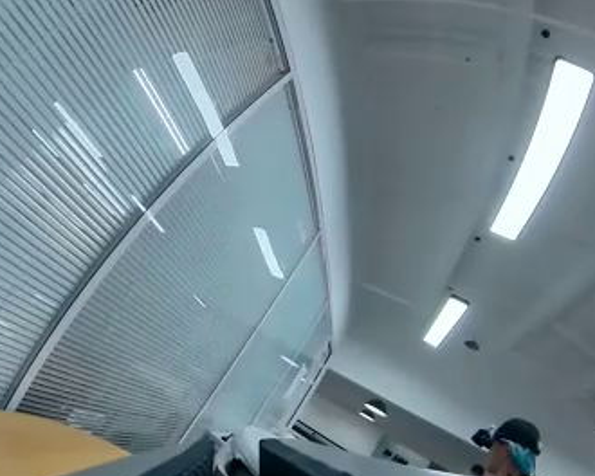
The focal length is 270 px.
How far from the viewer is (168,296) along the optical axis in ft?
3.054

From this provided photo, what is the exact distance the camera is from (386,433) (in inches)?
208.11

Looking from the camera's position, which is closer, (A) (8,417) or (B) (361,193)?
(A) (8,417)

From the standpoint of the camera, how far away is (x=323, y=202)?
1.867m

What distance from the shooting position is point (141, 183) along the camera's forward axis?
0.743m

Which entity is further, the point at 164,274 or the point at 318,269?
the point at 318,269

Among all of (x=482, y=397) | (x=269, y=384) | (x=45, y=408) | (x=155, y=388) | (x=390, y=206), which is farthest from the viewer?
(x=482, y=397)

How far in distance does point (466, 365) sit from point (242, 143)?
4752mm

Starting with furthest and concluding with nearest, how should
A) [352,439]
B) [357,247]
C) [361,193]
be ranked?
1. [352,439]
2. [357,247]
3. [361,193]

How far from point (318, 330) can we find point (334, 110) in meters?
2.038

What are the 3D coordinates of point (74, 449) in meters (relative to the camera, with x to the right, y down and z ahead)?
(-0.589, 0.551, 0.424)

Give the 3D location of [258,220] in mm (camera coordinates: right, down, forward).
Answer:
(-182, -85, 1317)

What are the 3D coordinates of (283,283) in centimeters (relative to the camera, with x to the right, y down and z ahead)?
(-8.2, 29.2, 174.5)

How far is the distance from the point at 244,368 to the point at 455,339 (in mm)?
3673

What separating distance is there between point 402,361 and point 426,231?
2355 millimetres

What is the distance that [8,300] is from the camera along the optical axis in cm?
43.4

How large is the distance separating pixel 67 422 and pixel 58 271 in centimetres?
59.3

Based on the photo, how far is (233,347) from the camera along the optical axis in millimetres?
1430

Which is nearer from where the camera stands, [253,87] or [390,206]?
[253,87]

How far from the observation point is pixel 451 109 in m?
1.961

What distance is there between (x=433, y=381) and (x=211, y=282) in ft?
13.963

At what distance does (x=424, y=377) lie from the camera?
389.0 centimetres

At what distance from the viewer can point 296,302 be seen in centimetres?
201.5
